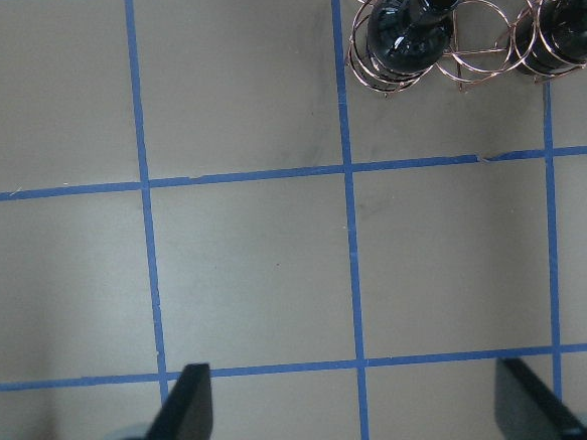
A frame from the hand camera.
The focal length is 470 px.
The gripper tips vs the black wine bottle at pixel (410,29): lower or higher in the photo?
Lower
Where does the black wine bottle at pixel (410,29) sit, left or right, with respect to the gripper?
Right
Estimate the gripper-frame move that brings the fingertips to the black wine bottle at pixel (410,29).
Right: 2.4 inches, up: 6.7 inches, forward: 8.4 inches
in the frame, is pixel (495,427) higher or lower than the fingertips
Lower
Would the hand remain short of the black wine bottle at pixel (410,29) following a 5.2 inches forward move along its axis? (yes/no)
Yes
